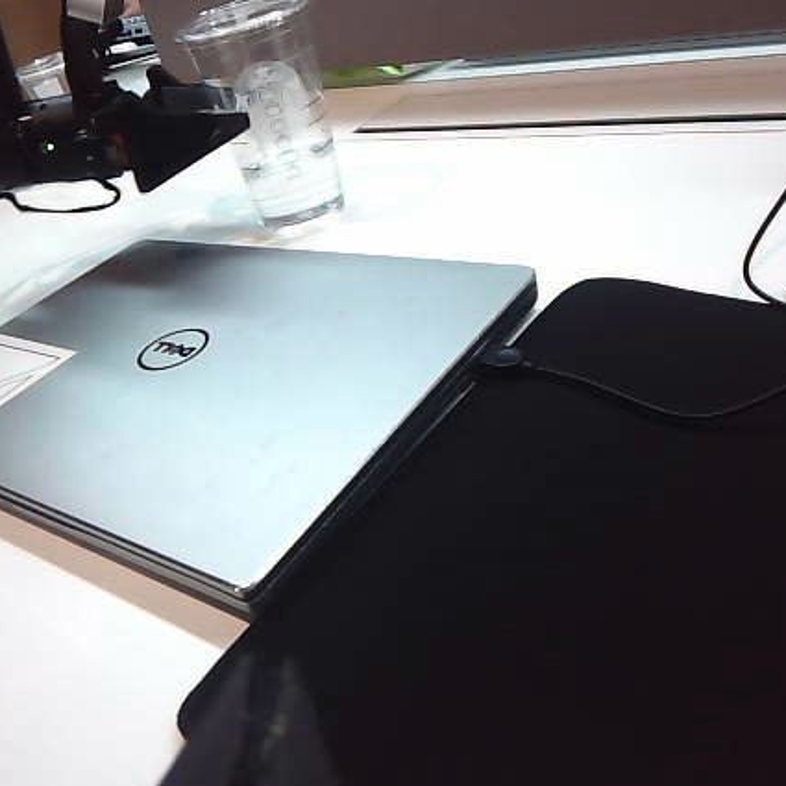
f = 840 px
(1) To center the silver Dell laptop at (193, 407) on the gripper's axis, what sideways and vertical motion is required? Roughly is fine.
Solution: Shift 3 inches to the left and 5 inches down.
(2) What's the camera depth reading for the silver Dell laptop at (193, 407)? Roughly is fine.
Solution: Close to 15 inches.
